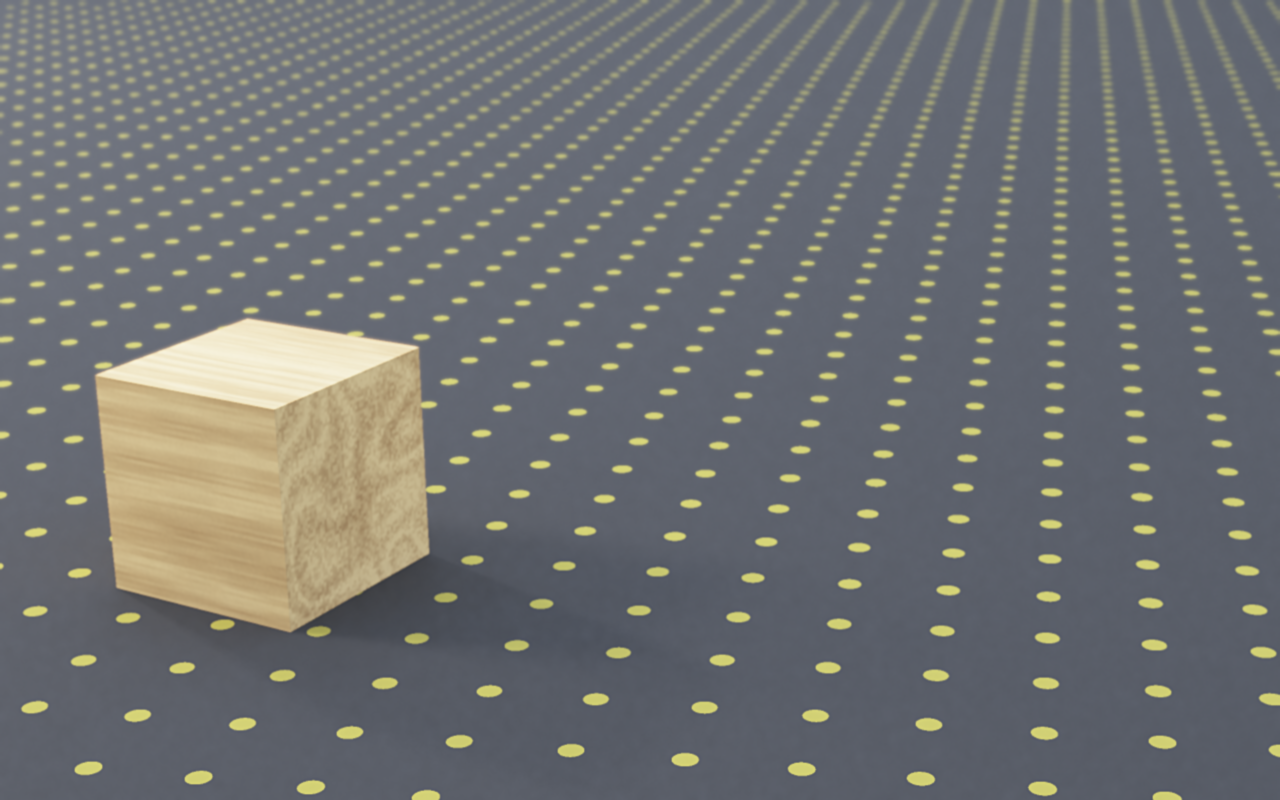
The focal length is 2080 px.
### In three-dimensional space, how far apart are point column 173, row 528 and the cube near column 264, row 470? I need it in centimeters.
~2.7 centimetres

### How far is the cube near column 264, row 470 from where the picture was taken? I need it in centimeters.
About 35.5 centimetres from the camera.

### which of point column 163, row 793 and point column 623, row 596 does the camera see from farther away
That's point column 623, row 596.

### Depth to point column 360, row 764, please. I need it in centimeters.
Its depth is about 31.6 centimetres.

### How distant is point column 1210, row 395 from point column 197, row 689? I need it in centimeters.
I get 25.1 centimetres.

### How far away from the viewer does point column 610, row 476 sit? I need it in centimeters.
It's 43.4 centimetres away.

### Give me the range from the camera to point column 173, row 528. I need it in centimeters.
Point column 173, row 528 sits about 37.0 centimetres away.

